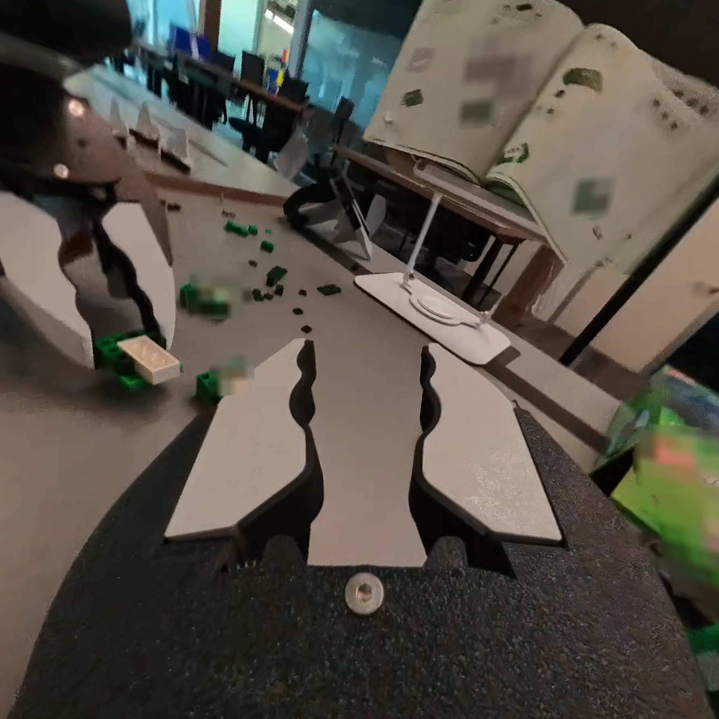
Estimate the camera's range to the surface at <587, 314>. -> The surface at <587, 314> sits about 11 feet away.
Estimate the camera's range to the surface at <208, 52>. -> The surface at <208, 52> sits about 10 feet away.
Estimate the camera's range to the surface at <288, 23>. -> The surface at <288, 23> sits about 16 feet away.
Estimate the camera's range to the surface at <647, 364>. -> The surface at <647, 364> sits about 10 feet away.
Can you estimate how far the surface at <145, 382> is from the surface at <208, 52>? -> Estimated: 14 feet.
Would you say the surface at <145, 382> or the surface at <471, 635> is farther from the camera? -> The surface at <145, 382> lies farther out.
